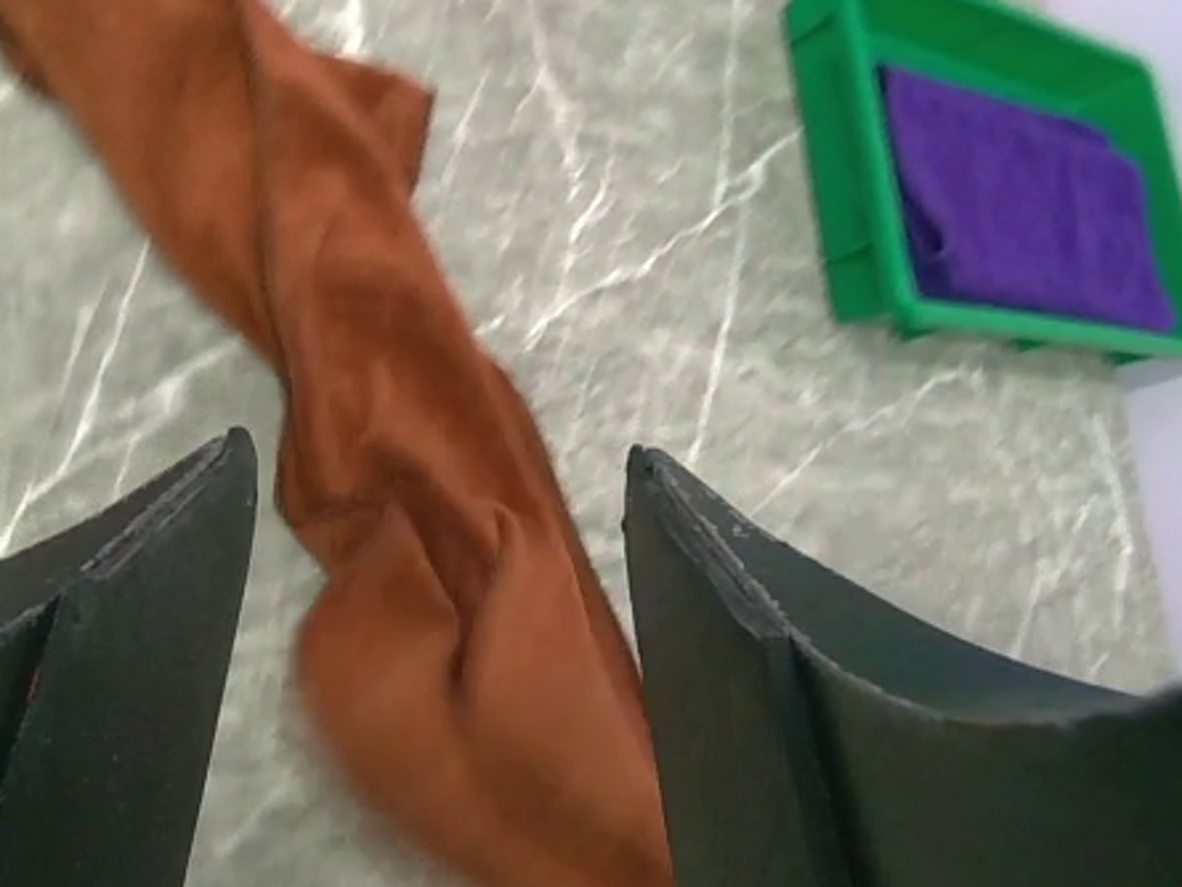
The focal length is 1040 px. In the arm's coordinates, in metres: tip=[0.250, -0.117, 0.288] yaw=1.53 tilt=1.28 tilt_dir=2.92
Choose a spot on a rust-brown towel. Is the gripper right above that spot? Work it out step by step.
Rust-brown towel: pixel (468, 673)
Going straight down, the gripper lands at: (57, 607)
Error right in the picture ≈ 0.149 m
Error up in the picture ≈ -0.018 m
Picture right, in the arm's axes = (cos(yaw), sin(yaw)) = (cos(1.53), sin(1.53)) = (0.041, 0.999)
Picture up, in the arm's axes = (-sin(yaw), cos(yaw)) = (-0.999, 0.041)
Move = error right × picture right + error up × picture up = 0.149 × (0.041, 0.999) + (-0.018) × (-0.999, 0.041) = (0.024, 0.148) m
Goal = tip + move = (0.250, -0.117) + (0.024, 0.148) = (0.274, 0.031) m
Length of the move = √(0.024² + 0.148²) = 0.150 m
Lined up (within 0.02 m)? 0.150 ≥ 0.02, so no
